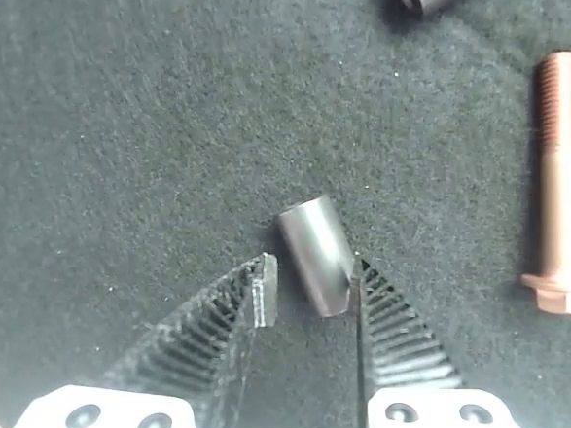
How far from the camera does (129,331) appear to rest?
0.174m

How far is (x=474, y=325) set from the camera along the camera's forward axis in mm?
157

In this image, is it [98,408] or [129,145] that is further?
[129,145]

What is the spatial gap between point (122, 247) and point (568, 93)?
0.167m

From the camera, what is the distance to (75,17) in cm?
16.9

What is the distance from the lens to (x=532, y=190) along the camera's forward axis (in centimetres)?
15.1

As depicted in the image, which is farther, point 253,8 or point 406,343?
point 253,8

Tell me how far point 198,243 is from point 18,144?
0.082m

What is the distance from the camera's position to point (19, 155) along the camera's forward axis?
17.5cm

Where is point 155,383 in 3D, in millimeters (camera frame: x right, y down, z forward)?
(-25, 33, 86)

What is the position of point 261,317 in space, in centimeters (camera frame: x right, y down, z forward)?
(-0.7, 2.9, 12.3)

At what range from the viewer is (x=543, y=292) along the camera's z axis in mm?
150

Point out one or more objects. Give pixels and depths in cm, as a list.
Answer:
- grey sleeve [315,255]: 14.0 cm
- copper bolt [560,179]: 14.6 cm
- black cloth [126,121]: 16.9 cm

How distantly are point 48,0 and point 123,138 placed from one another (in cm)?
6.1

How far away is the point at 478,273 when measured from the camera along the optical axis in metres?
0.155

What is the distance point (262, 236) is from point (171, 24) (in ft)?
0.282

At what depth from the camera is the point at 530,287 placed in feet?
0.504

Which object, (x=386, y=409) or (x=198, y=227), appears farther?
(x=198, y=227)
